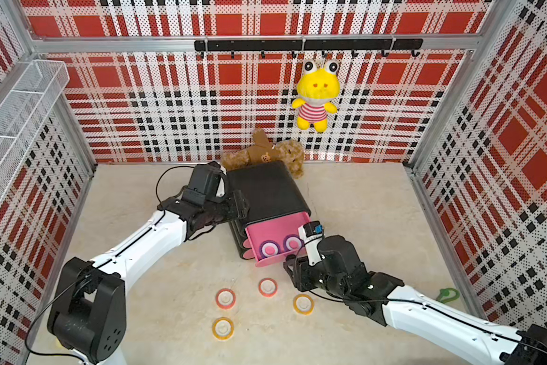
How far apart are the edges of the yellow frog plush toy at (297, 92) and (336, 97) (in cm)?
10.8
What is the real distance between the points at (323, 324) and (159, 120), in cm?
81.0
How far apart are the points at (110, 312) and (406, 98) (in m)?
1.05
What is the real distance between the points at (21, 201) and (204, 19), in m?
0.67
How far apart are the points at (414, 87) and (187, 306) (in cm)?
92.5
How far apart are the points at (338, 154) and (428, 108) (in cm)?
32.0
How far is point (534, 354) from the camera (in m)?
0.46
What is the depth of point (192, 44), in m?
0.91
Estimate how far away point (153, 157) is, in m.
1.28
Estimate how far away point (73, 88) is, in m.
1.05
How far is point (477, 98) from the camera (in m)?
0.97
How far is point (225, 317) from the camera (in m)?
0.89
